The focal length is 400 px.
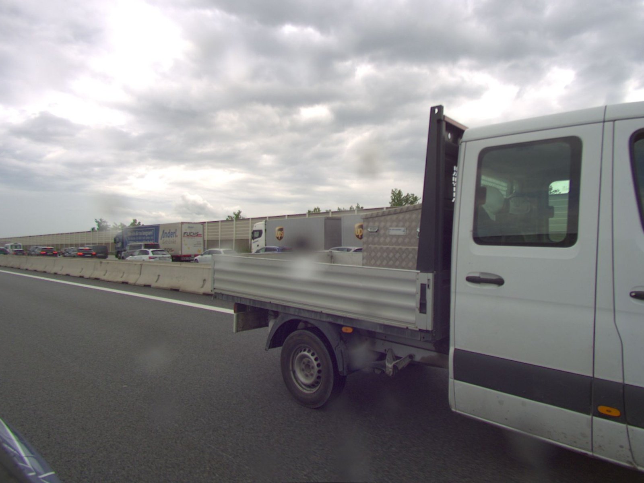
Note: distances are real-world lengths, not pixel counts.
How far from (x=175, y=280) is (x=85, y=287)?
15.5ft

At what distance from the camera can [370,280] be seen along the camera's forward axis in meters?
3.16

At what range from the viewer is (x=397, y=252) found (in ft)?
9.44

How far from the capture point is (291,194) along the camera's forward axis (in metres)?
3.85

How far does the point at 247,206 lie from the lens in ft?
14.3

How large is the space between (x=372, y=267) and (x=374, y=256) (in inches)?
3.6

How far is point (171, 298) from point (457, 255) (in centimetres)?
1070

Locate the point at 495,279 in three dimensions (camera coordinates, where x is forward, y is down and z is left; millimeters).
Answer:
(2562, 234, -1119)

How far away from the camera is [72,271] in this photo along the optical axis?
20.4 meters

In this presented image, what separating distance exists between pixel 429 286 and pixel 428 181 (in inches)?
79.3

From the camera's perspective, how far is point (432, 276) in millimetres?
2820

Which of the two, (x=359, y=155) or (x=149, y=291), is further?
(x=149, y=291)

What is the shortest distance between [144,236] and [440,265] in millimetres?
47369

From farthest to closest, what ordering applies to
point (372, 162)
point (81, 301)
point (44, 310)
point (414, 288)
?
point (81, 301) > point (44, 310) > point (372, 162) > point (414, 288)

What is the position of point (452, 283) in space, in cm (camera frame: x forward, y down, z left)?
(272, 28, -89)

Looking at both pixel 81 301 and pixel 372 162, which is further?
pixel 81 301

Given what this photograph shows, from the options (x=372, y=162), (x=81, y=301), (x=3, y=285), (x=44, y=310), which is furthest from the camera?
(x=3, y=285)

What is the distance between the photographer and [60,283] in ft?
57.5

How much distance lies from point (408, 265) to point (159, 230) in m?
43.9

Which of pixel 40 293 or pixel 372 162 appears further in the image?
pixel 40 293

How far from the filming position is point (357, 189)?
3329mm

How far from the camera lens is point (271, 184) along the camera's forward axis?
415 centimetres

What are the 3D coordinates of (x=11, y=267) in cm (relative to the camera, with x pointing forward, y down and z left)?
(2903, 176, 2194)
